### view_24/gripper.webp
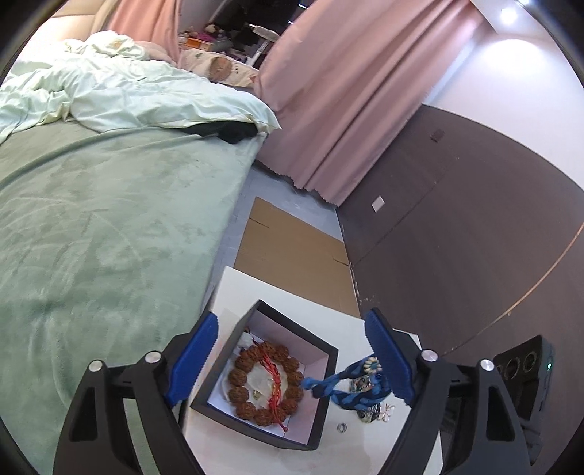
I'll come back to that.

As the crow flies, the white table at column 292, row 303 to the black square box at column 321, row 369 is 12.0 centimetres.
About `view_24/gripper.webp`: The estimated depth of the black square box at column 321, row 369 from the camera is 22.2 centimetres.
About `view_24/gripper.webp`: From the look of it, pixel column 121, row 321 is 17.1 centimetres from the camera.
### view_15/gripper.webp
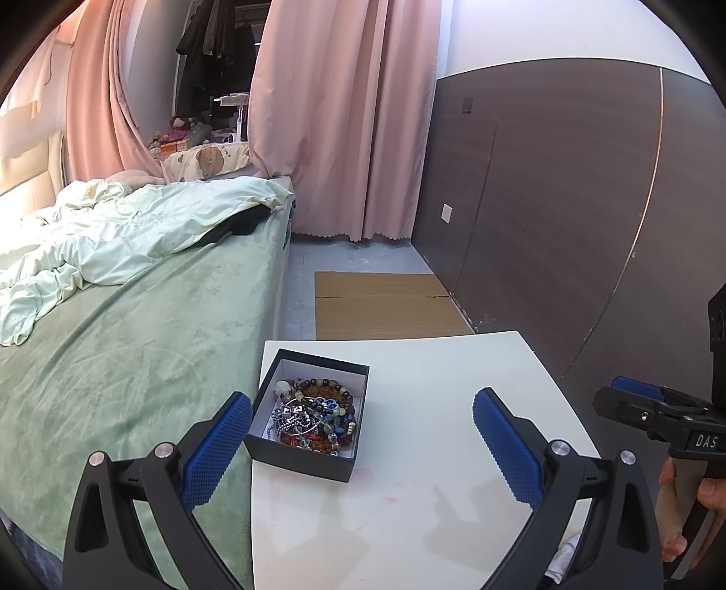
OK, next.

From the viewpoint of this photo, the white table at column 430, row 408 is 33.8 centimetres away.
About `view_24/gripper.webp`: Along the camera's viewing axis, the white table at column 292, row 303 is 32.5 centimetres out.
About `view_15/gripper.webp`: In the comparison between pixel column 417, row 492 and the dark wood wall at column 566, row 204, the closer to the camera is pixel column 417, row 492.
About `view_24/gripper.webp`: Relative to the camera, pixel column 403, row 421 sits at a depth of 26.0 centimetres.
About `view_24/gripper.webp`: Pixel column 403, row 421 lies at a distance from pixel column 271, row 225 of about 111.9 centimetres.
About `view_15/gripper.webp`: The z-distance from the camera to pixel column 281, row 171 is 143.6 centimetres.
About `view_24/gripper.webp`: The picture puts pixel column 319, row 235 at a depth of 147.8 centimetres.
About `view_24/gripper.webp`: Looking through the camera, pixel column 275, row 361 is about 23.5 centimetres away.
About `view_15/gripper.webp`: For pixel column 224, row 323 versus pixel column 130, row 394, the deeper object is pixel column 224, row 323.
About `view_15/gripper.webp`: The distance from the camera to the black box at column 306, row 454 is 22.0 centimetres.
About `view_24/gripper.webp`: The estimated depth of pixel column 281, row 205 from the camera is 147.6 centimetres.
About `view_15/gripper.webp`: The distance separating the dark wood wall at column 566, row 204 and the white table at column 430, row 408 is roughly 77.6 centimetres.
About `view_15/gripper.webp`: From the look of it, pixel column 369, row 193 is 161.6 centimetres from the camera.
